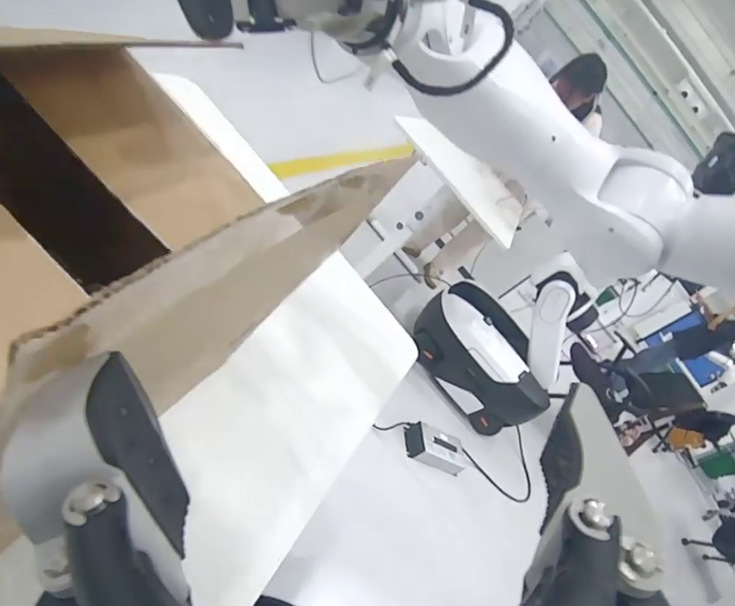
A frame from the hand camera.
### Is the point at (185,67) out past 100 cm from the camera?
yes

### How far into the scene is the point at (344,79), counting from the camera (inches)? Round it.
162 in

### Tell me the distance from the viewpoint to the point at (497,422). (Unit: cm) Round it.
202 cm

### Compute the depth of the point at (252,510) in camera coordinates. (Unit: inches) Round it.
15 in

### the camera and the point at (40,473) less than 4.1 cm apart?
no

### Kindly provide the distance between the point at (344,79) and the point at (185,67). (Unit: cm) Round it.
208 cm

